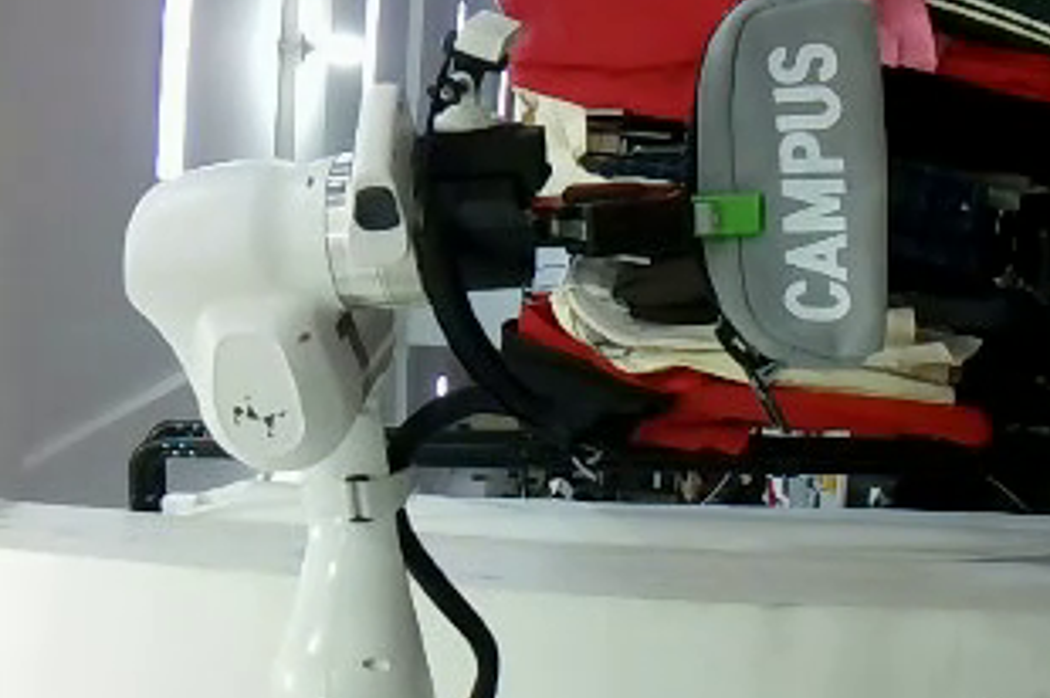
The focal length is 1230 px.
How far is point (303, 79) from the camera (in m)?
3.963
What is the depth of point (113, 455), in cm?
280.0
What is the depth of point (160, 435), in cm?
212.5
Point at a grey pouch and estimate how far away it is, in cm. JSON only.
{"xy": [787, 110], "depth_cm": 63.2}
